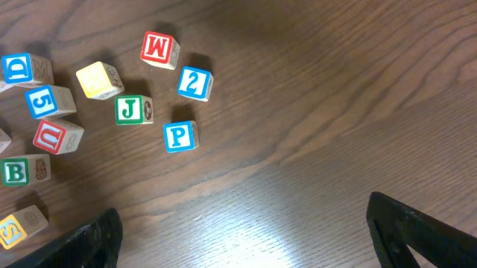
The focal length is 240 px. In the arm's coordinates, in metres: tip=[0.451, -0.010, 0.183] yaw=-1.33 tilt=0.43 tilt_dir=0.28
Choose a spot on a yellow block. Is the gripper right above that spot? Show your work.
Yellow block: at (12, 231)
Where the gripper would land: (240, 163)
Gap right in the image ≈ -0.250 m
Gap up in the image ≈ -0.074 m
Image right, in the arm's axes = (cos(yaw), sin(yaw)) = (cos(-1.33), sin(-1.33)) = (0.238, -0.971)
Image up, in the arm's axes = (-sin(yaw), cos(yaw)) = (0.971, 0.238)
Move = gap right × image right + gap up × image up = -0.250 × (0.238, -0.971) + (-0.074) × (0.971, 0.238) = (-0.131, 0.225) m
New position = tip + move = (0.451, -0.010) + (-0.131, 0.225) = (0.320, 0.215) m
Distance to move = √((-0.131)² + 0.225²) = 0.260 m
Lined up (within 0.02 m)? 0.260 ≥ 0.02, so no
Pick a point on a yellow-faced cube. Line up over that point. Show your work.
Yellow-faced cube: at (98, 77)
Where the gripper would land: (240, 163)
Gap right in the image ≈ -0.149 m
Gap up in the image ≈ 0.094 m
Image right, in the arm's axes = (cos(yaw), sin(yaw)) = (cos(-1.33), sin(-1.33)) = (0.238, -0.971)
Image up, in the arm's axes = (-sin(yaw), cos(yaw)) = (0.971, 0.238)
Move = gap right × image right + gap up × image up = -0.149 × (0.238, -0.971) + 0.094 × (0.971, 0.238) = (0.056, 0.167) m
New position = tip + move = (0.451, -0.010) + (0.056, 0.167) = (0.507, 0.157) m
Distance to move = √(0.056² + 0.167²) = 0.176 m
Already lined up (within 0.02 m)? 0.176 ≥ 0.02, so no
